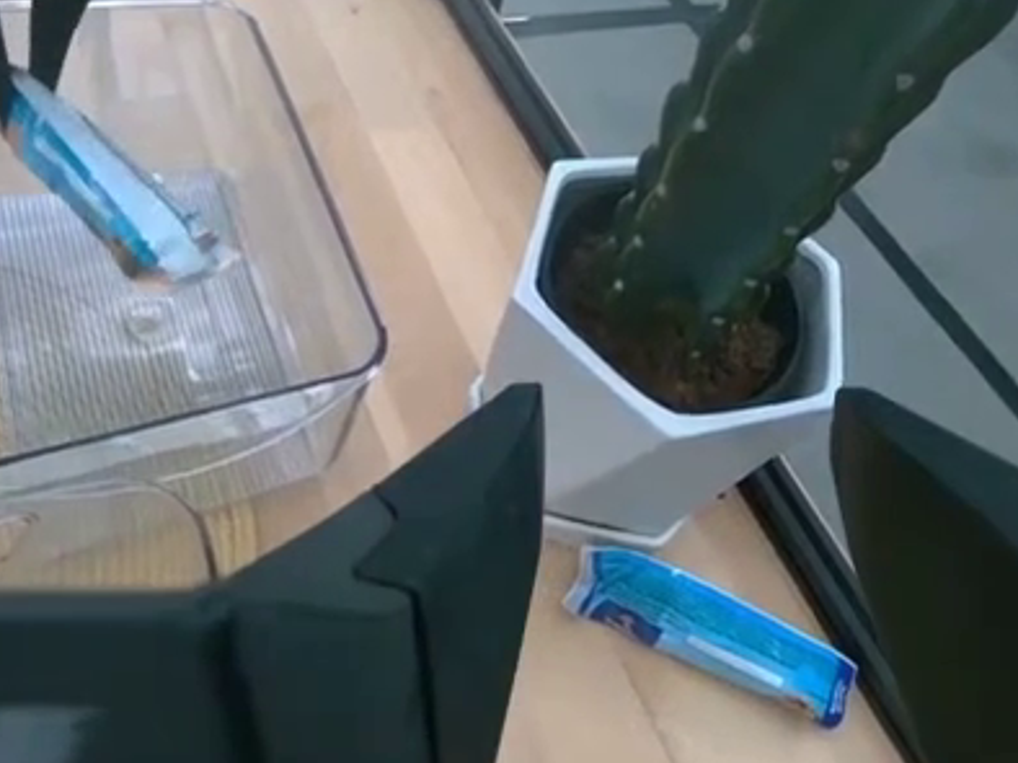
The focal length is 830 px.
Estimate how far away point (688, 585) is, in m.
0.366
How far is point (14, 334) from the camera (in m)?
0.380
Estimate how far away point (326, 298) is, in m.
0.440
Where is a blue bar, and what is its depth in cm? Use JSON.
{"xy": [704, 634], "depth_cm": 36.0}
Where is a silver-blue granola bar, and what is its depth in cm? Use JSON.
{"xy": [99, 179], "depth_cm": 29.9}
